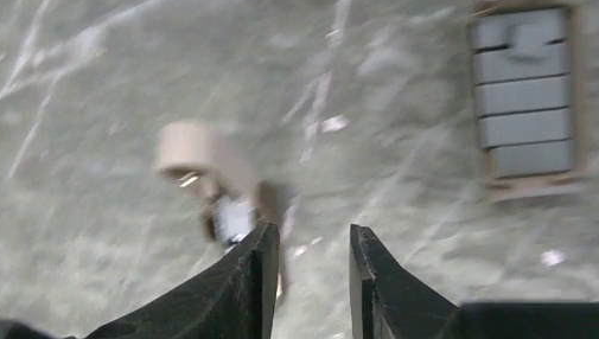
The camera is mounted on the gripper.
For the spot at (531, 149) versus the spot at (69, 87), the deeper object is the spot at (69, 87).
The spot at (444, 262) sits 22.8 centimetres from the camera.
From the spot at (45, 199) to the spot at (292, 75) it is 13.8 centimetres.
Seen from the camera, the spot at (516, 148) lies at a depth of 21.1 centimetres.
